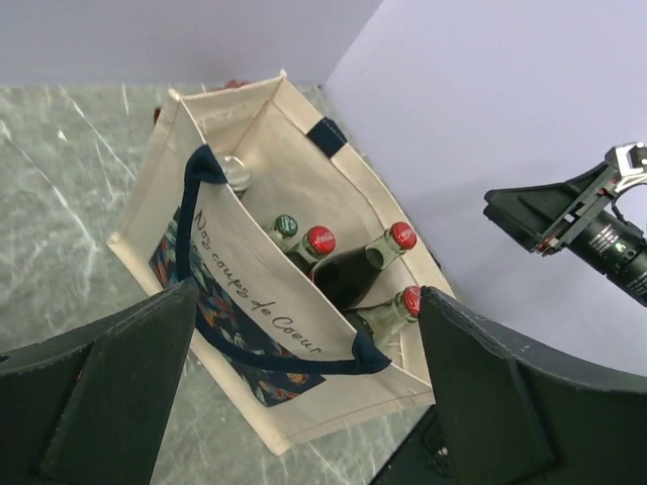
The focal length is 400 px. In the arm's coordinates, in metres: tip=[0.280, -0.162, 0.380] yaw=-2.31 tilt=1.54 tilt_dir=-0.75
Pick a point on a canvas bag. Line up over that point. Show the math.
Canvas bag: at (268, 346)
Where the gripper would land: (123, 448)
Error right in the image ≈ 0.085 m
Error up in the image ≈ 0.080 m
Image right, in the arm's axes = (cos(yaw), sin(yaw)) = (cos(-2.31), sin(-2.31)) = (-0.674, -0.739)
Image up, in the arm's axes = (-sin(yaw), cos(yaw)) = (0.739, -0.674)
Move = error right × image right + error up × image up = 0.085 × (-0.674, -0.739) + 0.080 × (0.739, -0.674) = (0.002, -0.117) m
New position = tip + move = (0.280, -0.162) + (0.002, -0.117) = (0.282, -0.279) m
Length of the move = √(0.002² + (-0.117)²) = 0.117 m
Lined up to begin with (within 0.02 m)? 0.117 ≥ 0.02, so no
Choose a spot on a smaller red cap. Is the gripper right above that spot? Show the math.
Smaller red cap: at (321, 241)
Where the gripper would land: (123, 448)
Error right in the image ≈ 0.080 m
Error up in the image ≈ 0.139 m
Image right, in the arm's axes = (cos(yaw), sin(yaw)) = (cos(-2.31), sin(-2.31)) = (-0.674, -0.739)
Image up, in the arm's axes = (-sin(yaw), cos(yaw)) = (0.739, -0.674)
Move = error right × image right + error up × image up = 0.080 × (-0.674, -0.739) + 0.139 × (0.739, -0.674) = (0.049, -0.153) m
New position = tip + move = (0.280, -0.162) + (0.049, -0.153) = (0.329, -0.315) m
Length of the move = √(0.049² + (-0.153)²) = 0.161 m
Lined up (within 0.02 m)? 0.161 ≥ 0.02, so no
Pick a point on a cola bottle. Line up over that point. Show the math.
Cola bottle: at (347, 275)
Where the gripper would land: (123, 448)
Error right in the image ≈ 0.133 m
Error up in the image ≈ 0.145 m
Image right, in the arm's axes = (cos(yaw), sin(yaw)) = (cos(-2.31), sin(-2.31)) = (-0.674, -0.739)
Image up, in the arm's axes = (-sin(yaw), cos(yaw)) = (0.739, -0.674)
Move = error right × image right + error up × image up = 0.133 × (-0.674, -0.739) + 0.145 × (0.739, -0.674) = (0.018, -0.196) m
New position = tip + move = (0.280, -0.162) + (0.018, -0.196) = (0.298, -0.358) m
Length of the move = √(0.018² + (-0.196)²) = 0.197 m
Lined up to begin with (within 0.02 m)? 0.197 ≥ 0.02, so no
